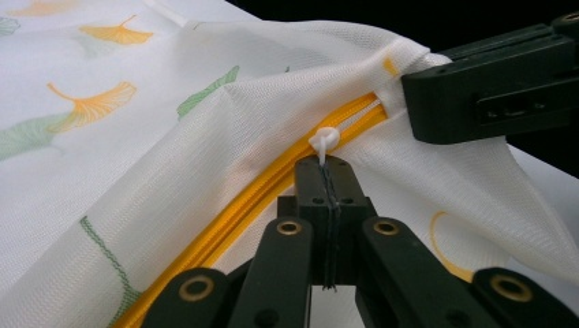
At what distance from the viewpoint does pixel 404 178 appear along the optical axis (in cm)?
10.7

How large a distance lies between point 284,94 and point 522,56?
0.272 feet

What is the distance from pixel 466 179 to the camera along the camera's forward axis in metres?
0.10

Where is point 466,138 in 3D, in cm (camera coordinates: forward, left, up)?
(9.7, -5.8, 0.8)

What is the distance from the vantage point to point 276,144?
0.317 feet

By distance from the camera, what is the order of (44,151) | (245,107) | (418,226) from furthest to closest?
(44,151)
(418,226)
(245,107)

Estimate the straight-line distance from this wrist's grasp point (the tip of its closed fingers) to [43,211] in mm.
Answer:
121

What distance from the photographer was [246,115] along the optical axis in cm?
9.4

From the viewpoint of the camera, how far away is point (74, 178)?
14.4 centimetres

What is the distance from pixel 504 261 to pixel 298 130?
0.355ft

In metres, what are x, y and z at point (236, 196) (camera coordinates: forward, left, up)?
(0.097, 0.017, -0.010)

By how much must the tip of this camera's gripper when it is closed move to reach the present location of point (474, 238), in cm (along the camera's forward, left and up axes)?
(2.3, -7.6, -2.7)

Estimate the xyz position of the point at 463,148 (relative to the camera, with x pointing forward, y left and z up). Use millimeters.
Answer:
(98, -58, 5)

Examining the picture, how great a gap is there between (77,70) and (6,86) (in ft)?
0.13

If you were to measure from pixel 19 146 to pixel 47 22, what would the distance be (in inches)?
6.09

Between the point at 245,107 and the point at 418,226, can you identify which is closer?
the point at 245,107

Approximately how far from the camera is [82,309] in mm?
76

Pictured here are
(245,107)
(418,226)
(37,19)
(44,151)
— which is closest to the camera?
(245,107)

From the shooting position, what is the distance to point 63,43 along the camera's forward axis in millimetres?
225

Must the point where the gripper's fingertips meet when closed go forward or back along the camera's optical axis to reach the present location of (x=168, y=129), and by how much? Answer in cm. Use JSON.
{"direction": "forward", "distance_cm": 6.0}

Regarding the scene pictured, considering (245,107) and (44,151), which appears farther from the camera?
(44,151)

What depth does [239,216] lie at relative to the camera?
97 mm

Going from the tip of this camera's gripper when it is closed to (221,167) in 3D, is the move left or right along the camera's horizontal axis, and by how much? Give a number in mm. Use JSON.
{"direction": "left", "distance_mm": 31}

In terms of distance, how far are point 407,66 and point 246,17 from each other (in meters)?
0.25

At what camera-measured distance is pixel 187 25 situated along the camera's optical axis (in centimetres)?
25.4

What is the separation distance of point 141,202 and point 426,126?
0.09m
